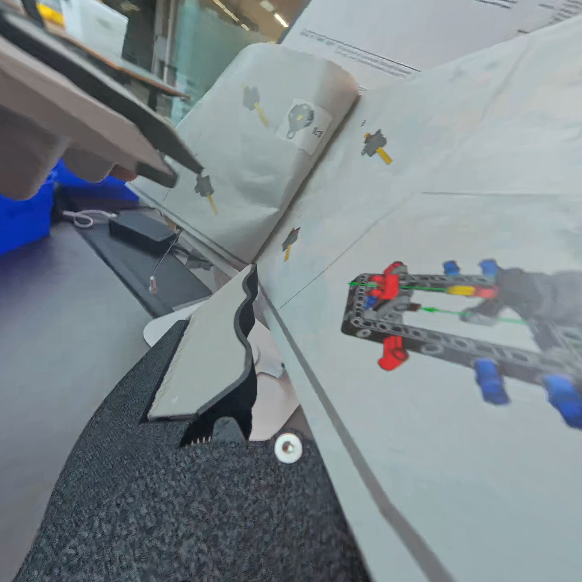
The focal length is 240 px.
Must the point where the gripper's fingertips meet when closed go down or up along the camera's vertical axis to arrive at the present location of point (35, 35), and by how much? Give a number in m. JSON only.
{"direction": "up", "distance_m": 0.106}

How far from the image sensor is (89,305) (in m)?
0.328

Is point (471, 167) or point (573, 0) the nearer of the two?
point (471, 167)

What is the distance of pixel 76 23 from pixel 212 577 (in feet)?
15.988

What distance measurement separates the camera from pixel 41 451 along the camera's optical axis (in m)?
0.205

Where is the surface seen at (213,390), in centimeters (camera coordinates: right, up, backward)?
(-2.1, -2.7, -6.7)

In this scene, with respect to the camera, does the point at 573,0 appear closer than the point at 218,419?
No

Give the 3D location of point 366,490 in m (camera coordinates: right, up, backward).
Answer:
(0.014, -0.037, -0.046)

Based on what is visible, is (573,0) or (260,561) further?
(573,0)

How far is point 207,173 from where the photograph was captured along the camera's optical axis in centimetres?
24.4

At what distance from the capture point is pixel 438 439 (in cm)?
4.9

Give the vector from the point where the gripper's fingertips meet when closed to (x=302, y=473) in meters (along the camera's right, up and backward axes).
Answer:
(0.002, -0.051, 0.104)

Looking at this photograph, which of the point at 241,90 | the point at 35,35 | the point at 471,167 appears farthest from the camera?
the point at 241,90

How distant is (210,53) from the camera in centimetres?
433.8

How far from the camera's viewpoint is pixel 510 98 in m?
0.100

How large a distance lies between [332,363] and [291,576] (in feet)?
0.151

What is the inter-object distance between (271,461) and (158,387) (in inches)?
1.51

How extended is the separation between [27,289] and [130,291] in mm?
110

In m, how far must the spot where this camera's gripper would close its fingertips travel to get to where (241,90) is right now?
0.217

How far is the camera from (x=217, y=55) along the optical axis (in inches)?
168.57

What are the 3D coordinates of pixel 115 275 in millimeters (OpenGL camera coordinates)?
(-278, 24, -385)

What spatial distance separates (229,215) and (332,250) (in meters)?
0.148

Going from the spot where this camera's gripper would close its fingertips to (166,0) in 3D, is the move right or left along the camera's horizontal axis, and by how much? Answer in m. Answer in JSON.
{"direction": "left", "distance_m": 2.481}

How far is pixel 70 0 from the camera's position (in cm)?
273.6

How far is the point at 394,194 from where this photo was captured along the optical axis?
4.72 inches

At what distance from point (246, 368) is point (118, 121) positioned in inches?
4.49

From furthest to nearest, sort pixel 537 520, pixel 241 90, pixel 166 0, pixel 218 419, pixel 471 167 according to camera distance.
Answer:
pixel 166 0 > pixel 241 90 > pixel 471 167 > pixel 218 419 > pixel 537 520
